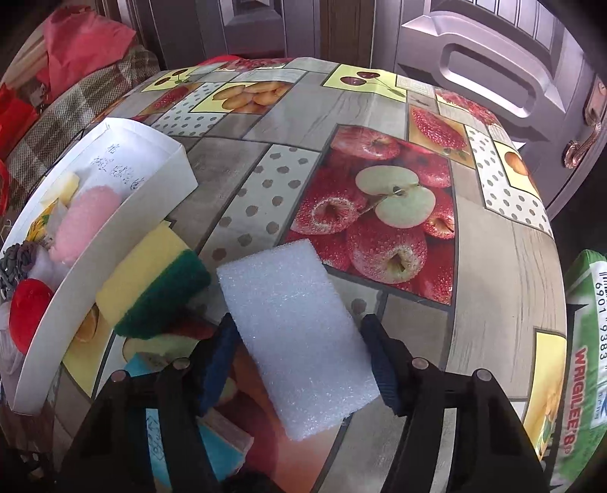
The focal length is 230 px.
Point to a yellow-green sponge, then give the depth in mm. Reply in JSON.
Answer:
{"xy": [152, 284], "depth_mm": 92}

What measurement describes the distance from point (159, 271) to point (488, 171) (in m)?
0.304

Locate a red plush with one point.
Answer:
(29, 307)

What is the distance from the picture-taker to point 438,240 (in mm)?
147

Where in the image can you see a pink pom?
[87,220]

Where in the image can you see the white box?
(79, 265)

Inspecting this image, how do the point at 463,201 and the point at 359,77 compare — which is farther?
the point at 359,77

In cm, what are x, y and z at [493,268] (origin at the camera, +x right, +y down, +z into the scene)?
(14.7, 0.9, 13.4)

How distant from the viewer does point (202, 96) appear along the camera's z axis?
0.899 ft

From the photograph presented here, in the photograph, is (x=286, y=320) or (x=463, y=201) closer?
(x=286, y=320)

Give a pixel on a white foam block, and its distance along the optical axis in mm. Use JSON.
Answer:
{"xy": [296, 334], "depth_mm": 101}

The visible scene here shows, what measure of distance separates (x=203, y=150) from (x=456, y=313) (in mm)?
257

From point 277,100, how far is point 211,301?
0.825 ft

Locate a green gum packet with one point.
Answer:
(586, 360)

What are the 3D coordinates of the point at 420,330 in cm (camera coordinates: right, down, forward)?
(7.1, 4.4, 12.1)

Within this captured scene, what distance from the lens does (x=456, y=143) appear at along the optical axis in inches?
8.05

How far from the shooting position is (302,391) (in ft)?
0.299

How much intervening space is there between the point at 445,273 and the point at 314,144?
0.154m

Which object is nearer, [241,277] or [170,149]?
[241,277]

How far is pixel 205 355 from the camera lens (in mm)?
77

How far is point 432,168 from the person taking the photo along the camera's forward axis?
182 millimetres

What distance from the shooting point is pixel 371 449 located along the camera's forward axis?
9.0cm

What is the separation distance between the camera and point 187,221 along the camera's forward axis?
0.161 meters
